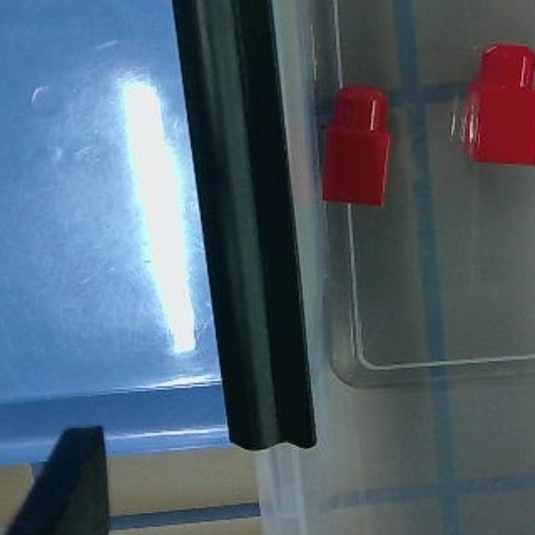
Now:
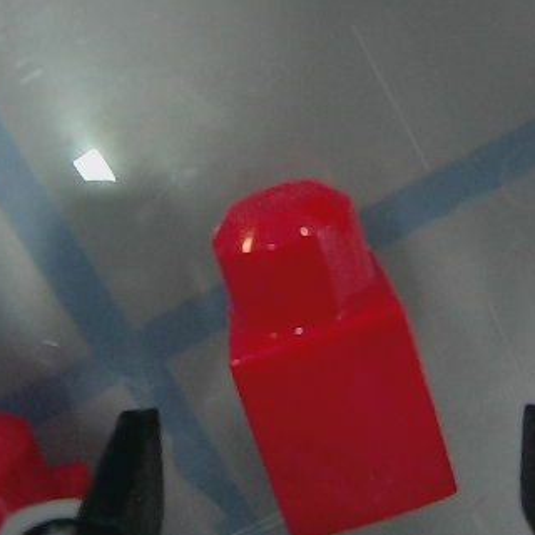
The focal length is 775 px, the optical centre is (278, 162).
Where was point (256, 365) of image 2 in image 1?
[488, 92]
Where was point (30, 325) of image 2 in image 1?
[384, 69]
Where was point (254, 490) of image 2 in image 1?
[435, 170]
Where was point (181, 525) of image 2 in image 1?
[402, 173]
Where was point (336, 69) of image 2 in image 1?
out of view
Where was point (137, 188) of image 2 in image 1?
[446, 32]
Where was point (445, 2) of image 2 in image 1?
out of view
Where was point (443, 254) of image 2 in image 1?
out of view
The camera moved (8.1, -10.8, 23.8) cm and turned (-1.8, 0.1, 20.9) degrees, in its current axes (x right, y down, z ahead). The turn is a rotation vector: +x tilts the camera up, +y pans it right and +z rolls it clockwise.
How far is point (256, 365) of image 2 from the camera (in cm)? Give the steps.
In image 1: (488, 92)
Lens distortion: small
Corrected for the turn = (488, 92) rotated by (1.8, -0.1, -20.9) degrees = (444, -3)
Disparity in y = -3 − 365 = -368 px
Pixels from centre = -3 − 162 = -165 px
Depth = (focal length × move down − pixels from centre × move ahead) ÷ disparity = (775 × (-10.8) − (-165) × 23.8) ÷ (-368) = (-8370 − (-3927)) ÷ (-368) = -4443 ÷ (-368) = 12.1 cm
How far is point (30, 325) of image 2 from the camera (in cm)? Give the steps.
In image 1: (384, 69)
Lens distortion: small
Corrected for the turn = (384, 69) rotated by (1.8, -0.1, -20.9) degrees = (338, 13)
Disparity in y = 13 − 325 = -312 px
Pixels from centre = 13 − 162 = -149 px
Depth = (focal length × move down − pixels from centre × move ahead) ÷ disparity = (775 × (-10.8) − (-149) × 23.8) ÷ (-312) = (-8370 − (-3546.2)) ÷ (-312) = -4823.8 ÷ (-312) = 15.5 cm
